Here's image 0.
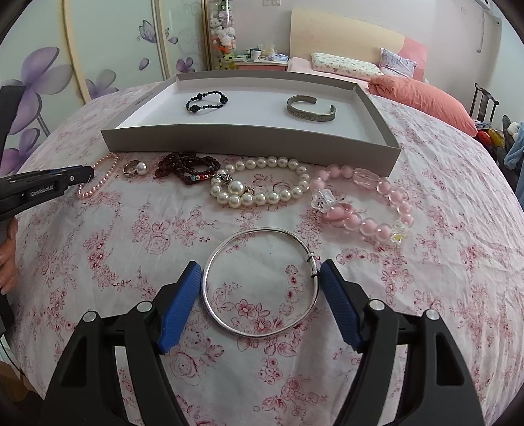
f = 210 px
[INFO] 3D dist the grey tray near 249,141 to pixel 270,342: 0.15 m
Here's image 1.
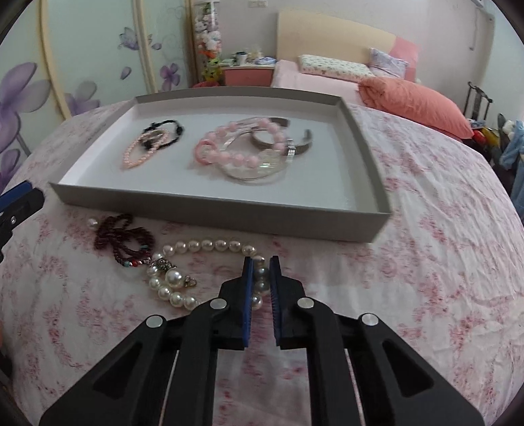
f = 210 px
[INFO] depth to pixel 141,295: 0.11 m
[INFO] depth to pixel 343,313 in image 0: 0.08 m
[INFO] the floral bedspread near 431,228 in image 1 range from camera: 0.15 m
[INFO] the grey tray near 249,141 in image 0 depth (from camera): 0.17 m
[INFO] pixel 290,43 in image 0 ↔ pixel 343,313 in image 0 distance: 2.24 m
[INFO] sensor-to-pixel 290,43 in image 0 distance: 1.53 m
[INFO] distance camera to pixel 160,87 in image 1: 1.32 m
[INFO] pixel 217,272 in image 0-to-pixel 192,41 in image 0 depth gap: 1.24 m
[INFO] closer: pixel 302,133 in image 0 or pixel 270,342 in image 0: pixel 270,342 in image 0
